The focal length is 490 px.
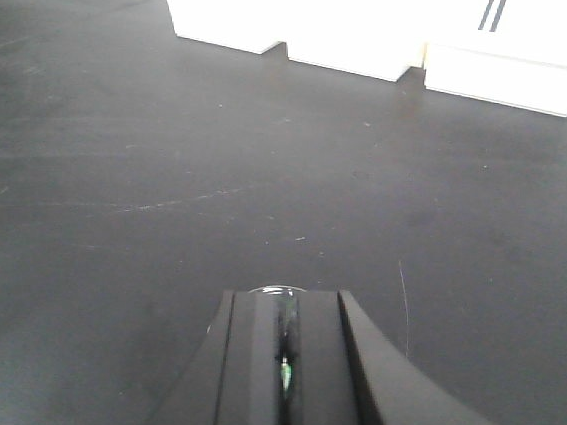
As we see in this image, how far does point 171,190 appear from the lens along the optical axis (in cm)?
34.8

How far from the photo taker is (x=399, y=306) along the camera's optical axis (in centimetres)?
26.2

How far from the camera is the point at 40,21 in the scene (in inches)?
26.10

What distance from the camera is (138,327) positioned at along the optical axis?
0.251 meters

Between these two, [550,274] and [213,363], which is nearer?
[213,363]

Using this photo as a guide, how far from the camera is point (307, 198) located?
33.9 cm

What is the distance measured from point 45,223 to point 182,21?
367 millimetres

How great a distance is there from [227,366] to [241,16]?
51.3 centimetres

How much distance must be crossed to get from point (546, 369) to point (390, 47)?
337mm

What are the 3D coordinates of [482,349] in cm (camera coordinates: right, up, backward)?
(9.5, -6.5, -24.0)

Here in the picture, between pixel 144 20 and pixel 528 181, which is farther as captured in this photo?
pixel 144 20

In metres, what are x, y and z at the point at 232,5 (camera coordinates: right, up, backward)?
(-0.055, 0.223, -0.528)

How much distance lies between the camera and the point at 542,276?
28.0cm

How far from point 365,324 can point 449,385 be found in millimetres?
147

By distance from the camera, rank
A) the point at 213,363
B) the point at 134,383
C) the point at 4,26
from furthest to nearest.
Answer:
the point at 4,26 > the point at 134,383 > the point at 213,363

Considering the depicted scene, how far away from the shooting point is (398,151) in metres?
0.390

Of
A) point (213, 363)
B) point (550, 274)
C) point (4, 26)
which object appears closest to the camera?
point (213, 363)

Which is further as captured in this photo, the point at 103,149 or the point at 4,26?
the point at 4,26

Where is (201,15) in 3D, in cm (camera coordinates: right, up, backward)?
(-9.6, 23.0, -57.3)

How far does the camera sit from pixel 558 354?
0.782 feet

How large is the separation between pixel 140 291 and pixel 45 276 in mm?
57

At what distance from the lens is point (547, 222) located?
1.042 feet

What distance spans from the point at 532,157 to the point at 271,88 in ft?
0.800
